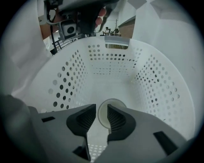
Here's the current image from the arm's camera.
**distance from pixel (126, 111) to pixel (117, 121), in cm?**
That's roughly 2.4 cm.

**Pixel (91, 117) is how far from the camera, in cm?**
The camera is 8.6 cm from pixel (91, 117).

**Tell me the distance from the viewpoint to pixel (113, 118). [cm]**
Maybe 7.6 cm.

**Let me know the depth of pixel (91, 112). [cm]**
Close to 8.4 cm.

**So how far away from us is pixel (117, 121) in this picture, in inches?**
2.5 in from the camera.

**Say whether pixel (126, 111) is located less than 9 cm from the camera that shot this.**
yes

